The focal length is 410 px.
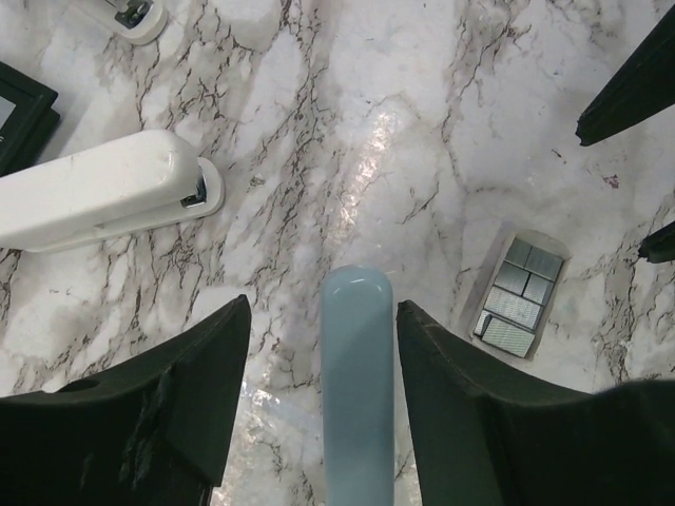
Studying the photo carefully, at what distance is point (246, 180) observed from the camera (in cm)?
21.5

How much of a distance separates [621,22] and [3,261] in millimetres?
352

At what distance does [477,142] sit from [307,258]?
0.351ft

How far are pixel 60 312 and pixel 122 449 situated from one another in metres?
0.18

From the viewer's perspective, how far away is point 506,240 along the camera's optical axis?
20.6cm

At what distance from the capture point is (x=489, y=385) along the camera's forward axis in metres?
0.07

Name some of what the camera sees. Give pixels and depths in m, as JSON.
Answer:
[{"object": "light-blue stapler", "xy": [355, 401], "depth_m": 0.148}, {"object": "white stapler", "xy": [107, 200], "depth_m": 0.168}]

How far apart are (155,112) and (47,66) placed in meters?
0.07

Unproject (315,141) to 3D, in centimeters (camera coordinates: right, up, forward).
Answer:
(-1.3, 6.1, 21.7)

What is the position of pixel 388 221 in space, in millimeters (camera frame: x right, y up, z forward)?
(25, 18, 211)

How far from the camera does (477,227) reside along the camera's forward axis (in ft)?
0.69

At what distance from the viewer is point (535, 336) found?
0.19m

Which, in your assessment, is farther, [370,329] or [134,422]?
[370,329]

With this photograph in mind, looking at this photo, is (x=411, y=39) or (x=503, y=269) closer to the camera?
(x=503, y=269)

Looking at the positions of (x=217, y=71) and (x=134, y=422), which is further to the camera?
(x=217, y=71)

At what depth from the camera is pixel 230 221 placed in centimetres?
21.3

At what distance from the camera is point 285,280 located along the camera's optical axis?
0.21 metres

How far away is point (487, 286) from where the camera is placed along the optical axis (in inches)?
7.94
